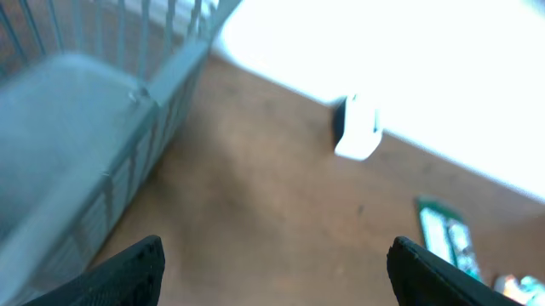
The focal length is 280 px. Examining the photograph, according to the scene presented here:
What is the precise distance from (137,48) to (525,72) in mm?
746

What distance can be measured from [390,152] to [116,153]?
0.592 metres

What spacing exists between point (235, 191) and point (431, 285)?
1.301 ft

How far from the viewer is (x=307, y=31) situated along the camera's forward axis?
0.578m

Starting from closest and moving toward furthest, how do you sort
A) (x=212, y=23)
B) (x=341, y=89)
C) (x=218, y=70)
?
(x=212, y=23) → (x=218, y=70) → (x=341, y=89)

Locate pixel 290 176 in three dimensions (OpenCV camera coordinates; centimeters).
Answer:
(3.0, 4.2, 50.8)

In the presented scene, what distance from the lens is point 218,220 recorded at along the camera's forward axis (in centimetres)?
41.8

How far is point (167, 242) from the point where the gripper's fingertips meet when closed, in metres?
0.329

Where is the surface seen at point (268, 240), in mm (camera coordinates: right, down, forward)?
(-9, 136, 431)

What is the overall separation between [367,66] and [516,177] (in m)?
0.571

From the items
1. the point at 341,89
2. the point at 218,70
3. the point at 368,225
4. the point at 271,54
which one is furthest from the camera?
the point at 341,89

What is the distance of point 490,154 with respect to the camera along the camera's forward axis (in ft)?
2.519

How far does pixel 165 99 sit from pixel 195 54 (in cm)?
6.3

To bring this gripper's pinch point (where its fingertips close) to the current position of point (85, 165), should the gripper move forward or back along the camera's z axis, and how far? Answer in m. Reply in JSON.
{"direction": "forward", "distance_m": 0.090}

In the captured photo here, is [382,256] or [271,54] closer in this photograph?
[382,256]

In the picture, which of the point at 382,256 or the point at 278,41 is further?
the point at 278,41

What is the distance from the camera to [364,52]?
0.594 m

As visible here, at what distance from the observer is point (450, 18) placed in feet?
1.669

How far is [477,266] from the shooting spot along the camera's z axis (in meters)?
0.562

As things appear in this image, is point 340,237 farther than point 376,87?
No

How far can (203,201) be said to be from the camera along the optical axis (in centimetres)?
42.5

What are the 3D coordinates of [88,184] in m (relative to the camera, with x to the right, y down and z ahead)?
(-0.122, 0.020, 0.180)

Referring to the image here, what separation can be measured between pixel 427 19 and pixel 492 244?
511mm

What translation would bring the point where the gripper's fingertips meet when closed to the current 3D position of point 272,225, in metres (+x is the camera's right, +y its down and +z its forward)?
(-0.002, 0.083, 0.350)

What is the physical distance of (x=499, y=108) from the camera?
2.108 ft

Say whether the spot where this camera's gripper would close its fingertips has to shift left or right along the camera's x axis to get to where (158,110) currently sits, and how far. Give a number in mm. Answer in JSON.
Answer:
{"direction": "left", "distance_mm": 96}

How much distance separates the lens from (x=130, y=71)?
463 millimetres
